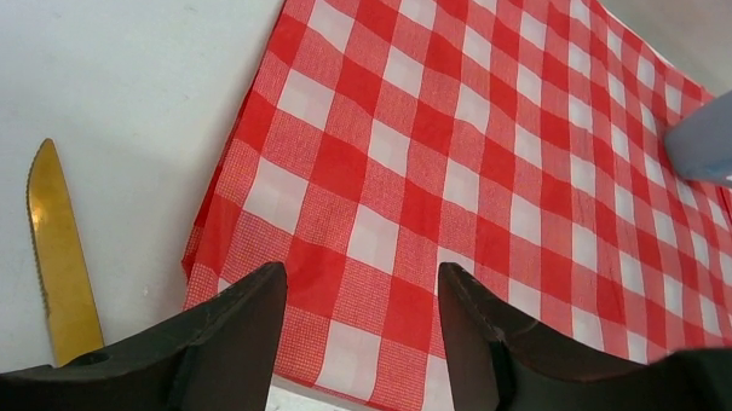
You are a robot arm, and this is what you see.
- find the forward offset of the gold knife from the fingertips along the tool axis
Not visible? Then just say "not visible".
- Approx. 2.2 cm.
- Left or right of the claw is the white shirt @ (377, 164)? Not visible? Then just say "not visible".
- not visible
